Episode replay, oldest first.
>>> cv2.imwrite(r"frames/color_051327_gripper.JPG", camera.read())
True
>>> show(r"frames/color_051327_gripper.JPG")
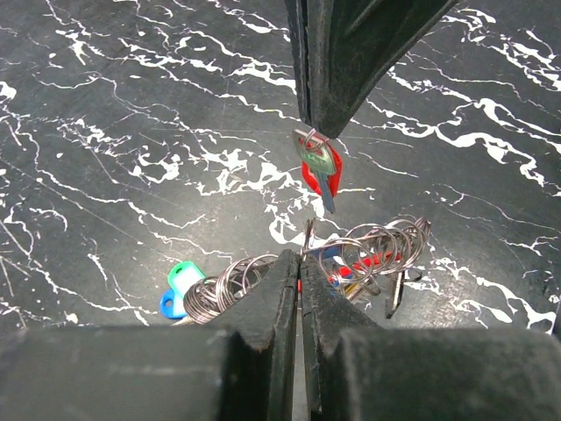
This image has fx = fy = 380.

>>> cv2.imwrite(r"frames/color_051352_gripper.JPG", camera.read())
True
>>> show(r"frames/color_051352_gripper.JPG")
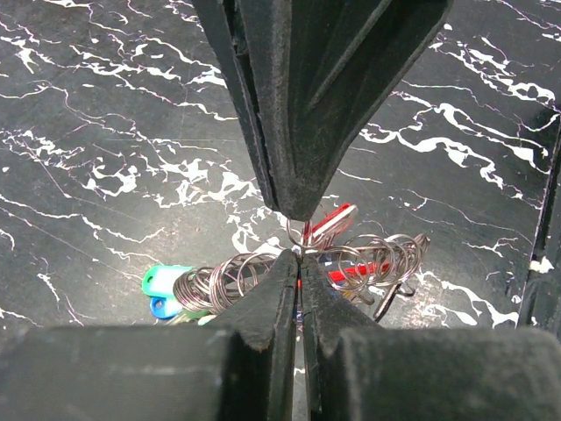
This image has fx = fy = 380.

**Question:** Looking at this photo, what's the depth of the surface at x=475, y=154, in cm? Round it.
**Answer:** 32

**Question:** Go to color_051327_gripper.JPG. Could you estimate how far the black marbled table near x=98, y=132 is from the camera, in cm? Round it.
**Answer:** 35

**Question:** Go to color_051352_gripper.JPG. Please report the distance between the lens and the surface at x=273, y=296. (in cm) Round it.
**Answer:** 10

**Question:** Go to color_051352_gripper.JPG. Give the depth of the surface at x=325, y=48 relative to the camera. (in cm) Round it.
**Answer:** 10

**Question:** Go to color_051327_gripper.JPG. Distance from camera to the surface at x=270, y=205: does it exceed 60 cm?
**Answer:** no

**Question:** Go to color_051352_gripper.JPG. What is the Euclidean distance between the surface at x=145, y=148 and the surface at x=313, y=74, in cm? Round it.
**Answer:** 26

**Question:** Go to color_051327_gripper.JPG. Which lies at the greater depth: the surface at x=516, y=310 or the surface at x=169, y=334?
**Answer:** surface at x=516, y=310

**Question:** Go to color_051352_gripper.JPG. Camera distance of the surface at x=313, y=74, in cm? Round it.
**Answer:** 10

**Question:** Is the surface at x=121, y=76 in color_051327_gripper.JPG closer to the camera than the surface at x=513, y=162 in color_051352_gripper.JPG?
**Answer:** no

